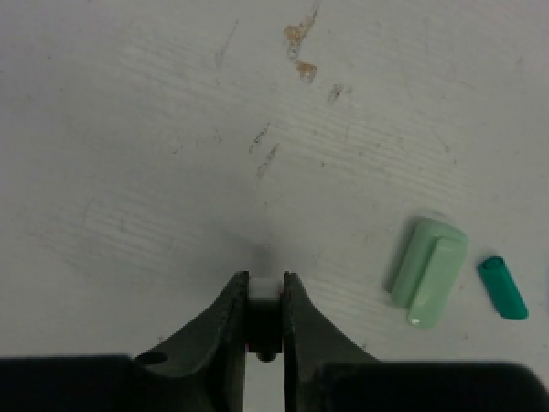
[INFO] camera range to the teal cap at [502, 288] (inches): 7
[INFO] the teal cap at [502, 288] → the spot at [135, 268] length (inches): 7
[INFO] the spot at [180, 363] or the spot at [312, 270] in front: spot at [180, 363]
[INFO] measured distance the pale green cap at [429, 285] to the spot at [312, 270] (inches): 2
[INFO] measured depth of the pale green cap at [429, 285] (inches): 6
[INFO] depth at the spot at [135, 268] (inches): 6
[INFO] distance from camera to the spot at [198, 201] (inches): 6
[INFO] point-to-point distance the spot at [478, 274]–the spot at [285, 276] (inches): 4
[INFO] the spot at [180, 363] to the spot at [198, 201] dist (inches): 4
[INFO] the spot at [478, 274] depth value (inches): 7
